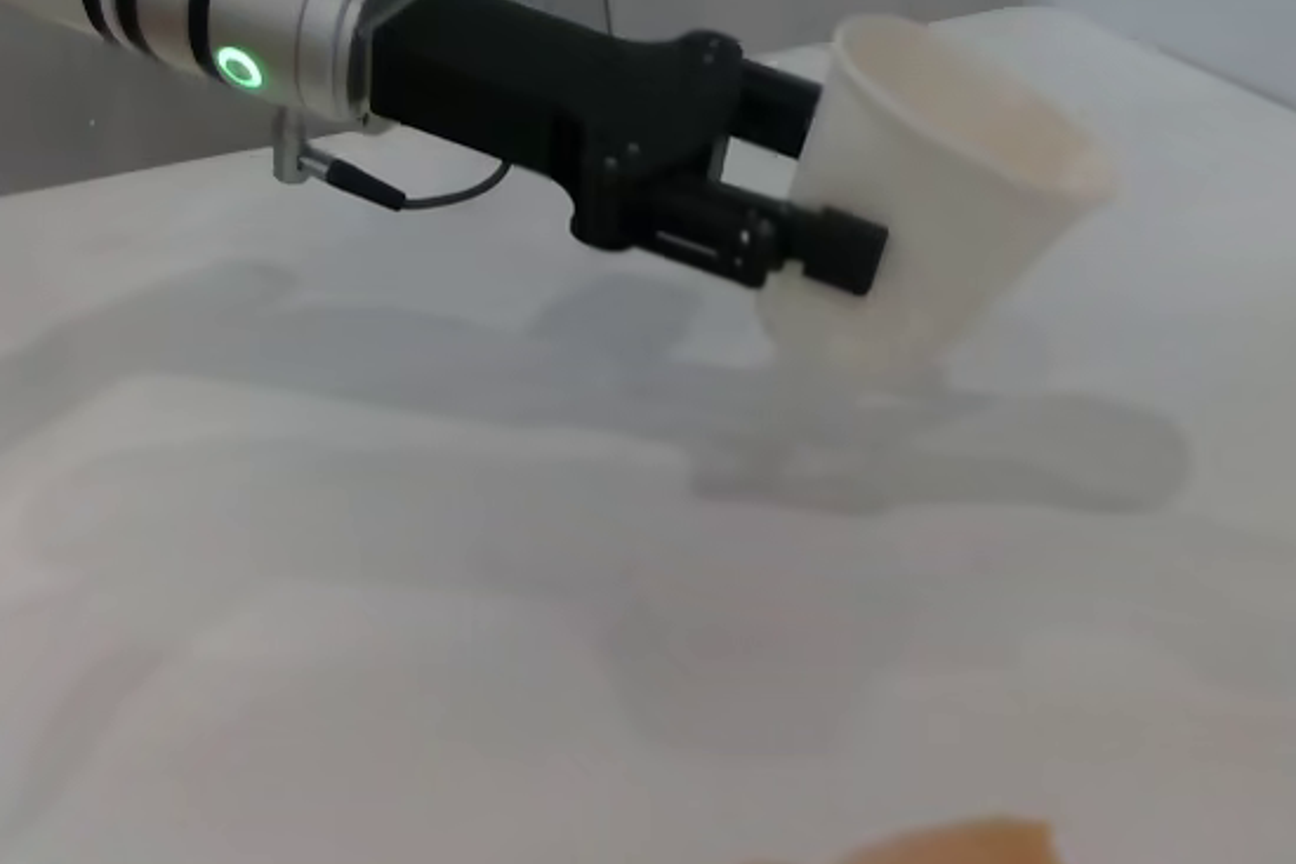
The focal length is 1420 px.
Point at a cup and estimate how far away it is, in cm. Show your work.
Location: (934, 142)
Edge pixels: (798, 176), (1046, 249)
Size in the image = sqrt((1046 - 798)^2 + (249 - 176)^2) = 259 px
Actual size ≈ 6.6 cm
Distance = focal length * actual size / size in the image = 1420 * 6.6 / 259 = 36.2 cm
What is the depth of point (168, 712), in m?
0.357
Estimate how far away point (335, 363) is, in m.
0.507
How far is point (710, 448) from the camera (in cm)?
44.4
